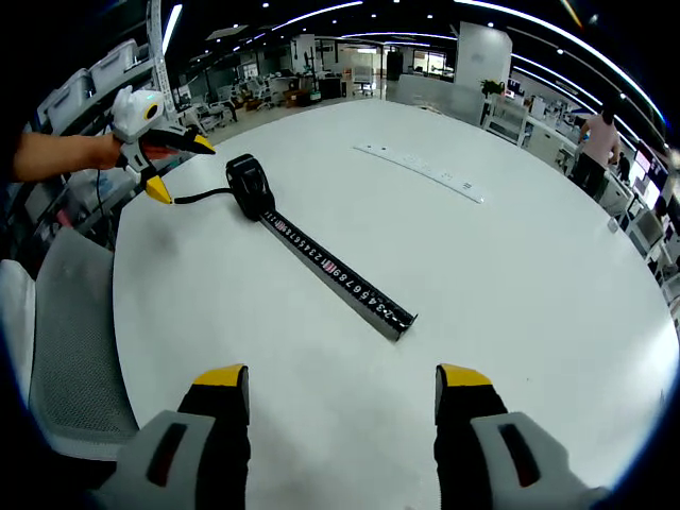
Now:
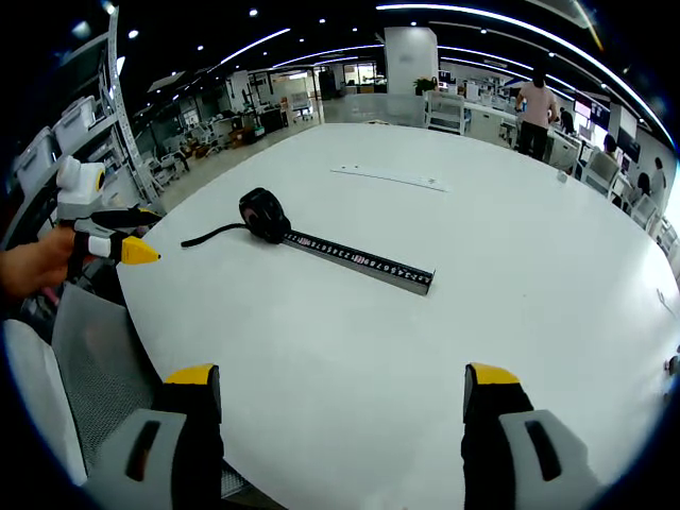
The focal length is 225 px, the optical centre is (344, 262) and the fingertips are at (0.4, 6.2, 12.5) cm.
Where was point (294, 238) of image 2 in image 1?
[273, 219]
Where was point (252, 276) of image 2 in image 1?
[216, 254]
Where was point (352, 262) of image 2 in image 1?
[319, 269]
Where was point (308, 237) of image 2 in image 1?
[286, 222]
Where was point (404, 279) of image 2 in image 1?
[372, 313]
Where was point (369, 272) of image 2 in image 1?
[335, 288]
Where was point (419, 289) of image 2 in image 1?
[389, 332]
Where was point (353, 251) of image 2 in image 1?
[326, 254]
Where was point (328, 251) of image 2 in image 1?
[300, 245]
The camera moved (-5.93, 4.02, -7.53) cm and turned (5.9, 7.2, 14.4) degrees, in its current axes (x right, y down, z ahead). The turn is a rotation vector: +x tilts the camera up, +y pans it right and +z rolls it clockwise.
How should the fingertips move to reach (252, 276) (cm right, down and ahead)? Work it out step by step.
Match in image 1: (216, 254)
Lens distortion: too large to triangulate
Depth ≈ 31.8 cm
Right of the camera ≈ -13.8 cm
Down from the camera ≈ 2.1 cm
From the fingertips = (right, down, depth) - fingertips = (-13.8, 2.1, 31.8) - (0.4, 6.2, 12.5) = (-14.2, -4.1, 19.3) cm
Between the fingers? no
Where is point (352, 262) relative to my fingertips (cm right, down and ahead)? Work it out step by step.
Match in image 1: (319, 269)
Lens distortion: small
With the camera's turn undone = (319, 269) rotated by (-5.9, -7.2, -14.4) degrees = (295, 302)
Shift in x = 295 - 352 = -57 px
Pixels from centre = 295 - 344 = -49 px
Depth = (focal length · move right - pixels from centre · move ahead) / shift = (225 · (-5.93) - (-49) · (-7.53)) / (-57) = (-1334.25 - 368.97) / (-57) = -1703.22 / (-57) = 29.9 cm
Right of the camera = (x - centre x) · depth / focal length = (352 - 344) · 29.9 / 225 = 1.1 cm
Down from the camera = (y - centre y) · depth / focal length = (262 - 262) · 29.9 / 225 = 0.0 cm
From the fingertips = (right, down, depth) - fingertips = (1.1, 0.0, 29.9) - (0.4, 6.2, 12.5) = (0.7, -6.2, 17.4) cm
Between the fingers? no
